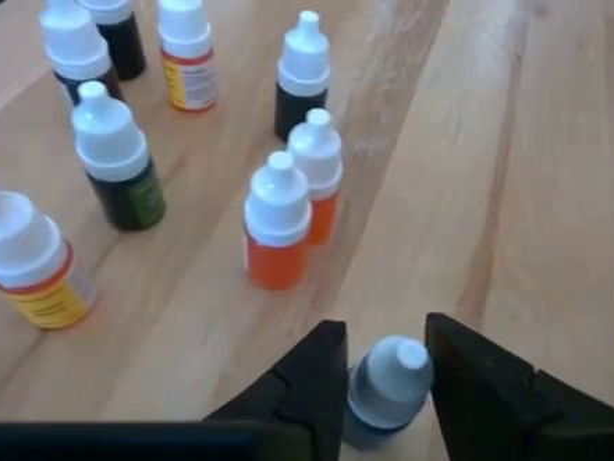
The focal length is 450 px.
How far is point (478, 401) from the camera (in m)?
0.07
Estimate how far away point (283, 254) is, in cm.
12.4
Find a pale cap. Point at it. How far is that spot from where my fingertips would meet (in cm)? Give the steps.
Where the fingertips would meet: at (386, 329), depth: about 10.9 cm
Pale cap: at (386, 390), depth: about 9.3 cm
Ahead = object depth - fingertip depth = 9.3 - 10.9 = -1.6 cm
Right of the fingertips: about -0.2 cm
Down from the fingertips: about 1.0 cm
Distance = sqrt(ahead^2 + right^2 + down^2) = sqrt((-1.6)^2 + (-0.2)^2 + 1.0^2) = 1.9 cm
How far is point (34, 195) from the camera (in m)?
0.14
